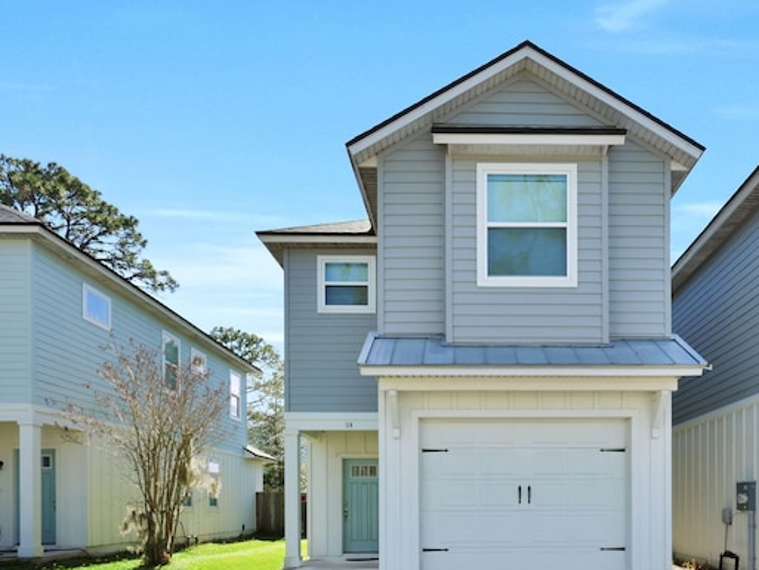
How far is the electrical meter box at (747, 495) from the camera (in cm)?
1318.0
